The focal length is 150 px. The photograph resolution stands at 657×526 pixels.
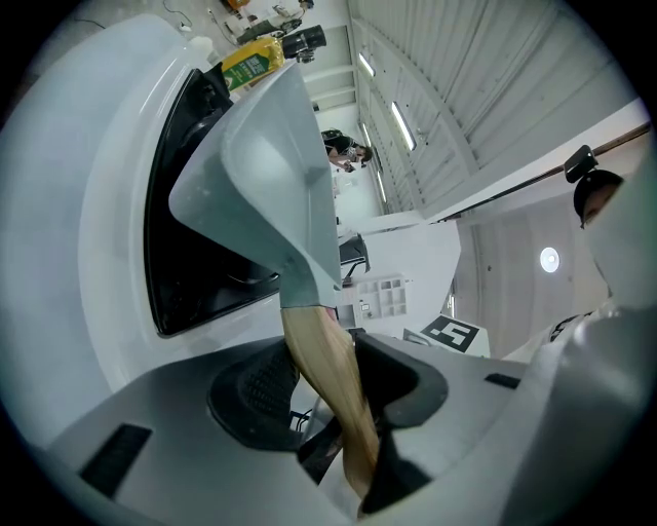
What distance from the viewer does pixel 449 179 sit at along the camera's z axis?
79.70 inches

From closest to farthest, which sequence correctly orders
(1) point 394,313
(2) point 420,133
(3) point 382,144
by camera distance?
1. (2) point 420,133
2. (1) point 394,313
3. (3) point 382,144

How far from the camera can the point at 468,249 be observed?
17.753ft

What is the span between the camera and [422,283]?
3689 mm

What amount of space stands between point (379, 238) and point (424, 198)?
146.2 centimetres

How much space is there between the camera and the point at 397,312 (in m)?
3.76

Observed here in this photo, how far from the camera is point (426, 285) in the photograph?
367.6 centimetres

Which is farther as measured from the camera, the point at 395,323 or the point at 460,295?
the point at 460,295

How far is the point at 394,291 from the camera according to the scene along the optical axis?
3.74 metres

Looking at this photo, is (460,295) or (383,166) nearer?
(383,166)

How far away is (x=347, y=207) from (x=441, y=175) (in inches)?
151.32

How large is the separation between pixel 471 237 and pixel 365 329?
5845 mm

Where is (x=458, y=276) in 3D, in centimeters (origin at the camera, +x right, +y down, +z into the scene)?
(661.0, 81.0, 644.9)

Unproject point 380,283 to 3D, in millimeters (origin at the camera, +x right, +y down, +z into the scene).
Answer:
(1339, 564, 3796)

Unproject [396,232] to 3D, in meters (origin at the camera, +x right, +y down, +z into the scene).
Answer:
(1.795, -0.735, 3.789)

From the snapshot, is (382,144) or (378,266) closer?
(378,266)

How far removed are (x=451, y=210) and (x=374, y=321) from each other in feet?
10.31

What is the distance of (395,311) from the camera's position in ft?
12.35

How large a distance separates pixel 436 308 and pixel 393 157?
15.482 feet

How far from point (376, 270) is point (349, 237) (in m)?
1.88

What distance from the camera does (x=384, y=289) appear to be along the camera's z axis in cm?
378.2

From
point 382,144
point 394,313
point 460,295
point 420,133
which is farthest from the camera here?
point 460,295

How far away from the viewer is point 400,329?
12.505ft
